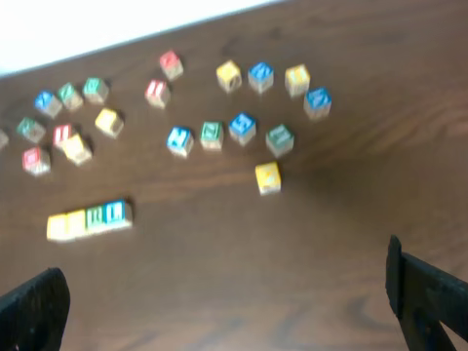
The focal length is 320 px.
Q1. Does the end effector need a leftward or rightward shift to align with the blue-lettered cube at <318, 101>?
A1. right

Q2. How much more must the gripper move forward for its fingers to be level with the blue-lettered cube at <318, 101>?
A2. around 40.0 cm

